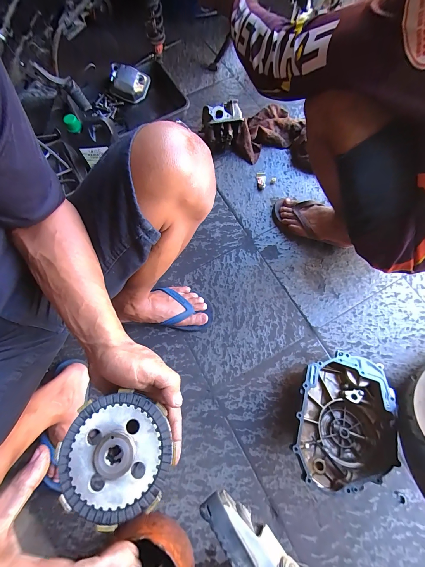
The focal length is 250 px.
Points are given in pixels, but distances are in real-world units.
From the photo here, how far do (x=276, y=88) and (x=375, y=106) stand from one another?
5.50 inches

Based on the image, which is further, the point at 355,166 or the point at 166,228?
the point at 355,166

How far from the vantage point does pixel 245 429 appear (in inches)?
23.21

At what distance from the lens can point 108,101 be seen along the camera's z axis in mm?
830

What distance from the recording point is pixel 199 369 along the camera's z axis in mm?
620

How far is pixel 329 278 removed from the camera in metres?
0.697

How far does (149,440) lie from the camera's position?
0.253 m

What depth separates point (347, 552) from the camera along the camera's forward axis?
21.09 inches

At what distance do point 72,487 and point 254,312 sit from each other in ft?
1.681

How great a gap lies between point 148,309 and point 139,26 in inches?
37.60

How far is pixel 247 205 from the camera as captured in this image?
751 mm

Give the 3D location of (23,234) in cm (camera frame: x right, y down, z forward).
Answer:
(-25.2, -6.5, 31.6)

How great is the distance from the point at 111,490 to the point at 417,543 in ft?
2.251

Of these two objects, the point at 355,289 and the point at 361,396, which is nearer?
the point at 361,396

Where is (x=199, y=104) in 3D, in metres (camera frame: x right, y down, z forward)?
(-0.047, -0.635, 0.867)

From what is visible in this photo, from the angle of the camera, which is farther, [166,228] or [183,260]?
[183,260]

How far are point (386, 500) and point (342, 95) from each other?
2.541 ft

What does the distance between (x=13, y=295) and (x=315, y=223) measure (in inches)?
26.99

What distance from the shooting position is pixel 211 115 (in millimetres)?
708

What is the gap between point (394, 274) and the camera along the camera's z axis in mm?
702

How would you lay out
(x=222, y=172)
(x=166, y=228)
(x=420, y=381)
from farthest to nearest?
(x=222, y=172)
(x=420, y=381)
(x=166, y=228)

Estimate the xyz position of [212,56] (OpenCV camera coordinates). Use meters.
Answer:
(-0.003, -0.903, 0.969)

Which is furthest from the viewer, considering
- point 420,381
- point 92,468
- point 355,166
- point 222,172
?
point 222,172
